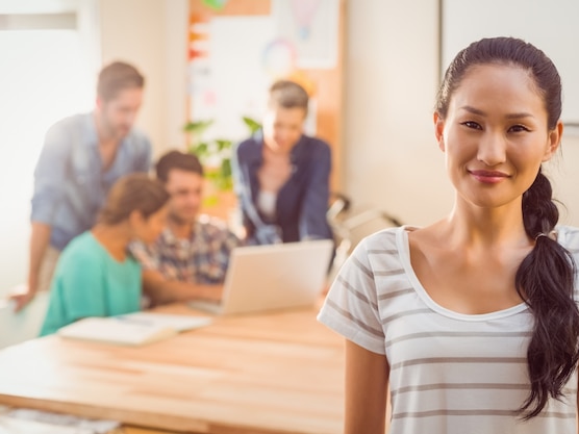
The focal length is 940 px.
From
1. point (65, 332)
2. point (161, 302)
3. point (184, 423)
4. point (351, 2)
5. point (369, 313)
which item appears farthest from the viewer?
point (351, 2)

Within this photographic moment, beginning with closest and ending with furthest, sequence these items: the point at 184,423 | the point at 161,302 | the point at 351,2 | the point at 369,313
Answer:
1. the point at 369,313
2. the point at 184,423
3. the point at 161,302
4. the point at 351,2

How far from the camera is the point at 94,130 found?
11.4 feet

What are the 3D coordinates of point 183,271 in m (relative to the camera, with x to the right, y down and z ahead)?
(-0.37, 0.19, 3.31)

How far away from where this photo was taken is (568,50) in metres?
1.78

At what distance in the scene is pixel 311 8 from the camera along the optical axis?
3867 millimetres

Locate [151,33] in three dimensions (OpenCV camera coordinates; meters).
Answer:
(-0.61, -0.81, 4.14)

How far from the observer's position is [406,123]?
3.64m

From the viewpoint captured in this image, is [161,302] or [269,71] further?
[269,71]

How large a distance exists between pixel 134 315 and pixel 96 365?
1.74 feet

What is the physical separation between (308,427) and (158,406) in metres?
0.36

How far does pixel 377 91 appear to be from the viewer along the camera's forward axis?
378cm

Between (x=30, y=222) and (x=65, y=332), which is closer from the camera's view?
(x=65, y=332)

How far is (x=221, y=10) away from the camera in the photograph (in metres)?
4.10

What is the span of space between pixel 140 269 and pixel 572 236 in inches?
76.3

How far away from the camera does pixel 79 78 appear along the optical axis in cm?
371

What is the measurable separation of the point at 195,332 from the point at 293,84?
3.59ft

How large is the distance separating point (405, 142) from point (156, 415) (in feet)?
6.21

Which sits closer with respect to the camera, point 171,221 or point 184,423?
point 184,423

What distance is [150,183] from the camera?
316cm

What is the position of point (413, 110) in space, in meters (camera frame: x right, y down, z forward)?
(0.47, -0.40, 3.55)

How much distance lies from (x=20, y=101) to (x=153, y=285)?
0.84m

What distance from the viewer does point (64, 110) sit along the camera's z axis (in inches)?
141
